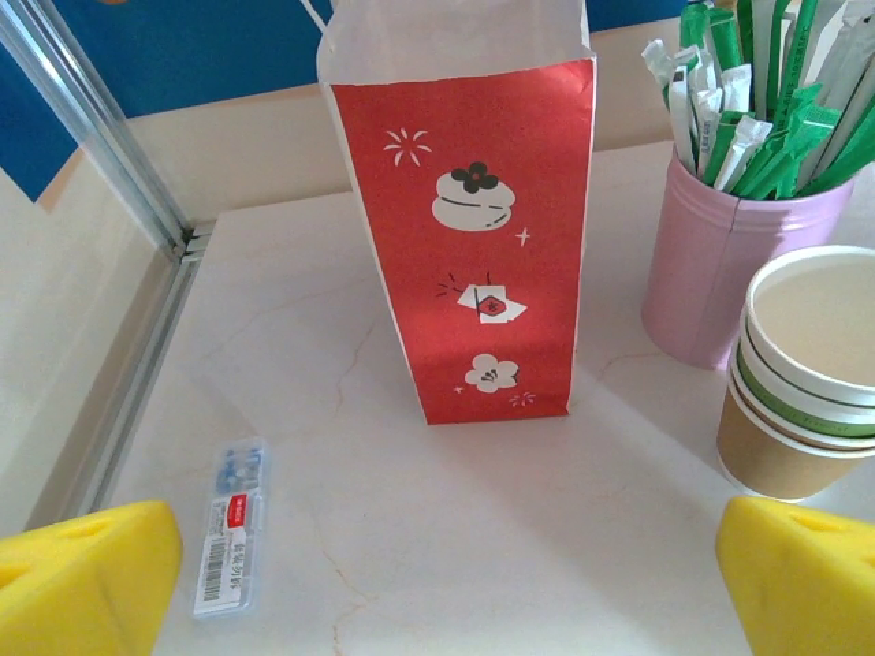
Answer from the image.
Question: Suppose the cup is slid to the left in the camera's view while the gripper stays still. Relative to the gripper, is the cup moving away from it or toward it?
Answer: toward it

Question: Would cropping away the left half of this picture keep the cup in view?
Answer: yes

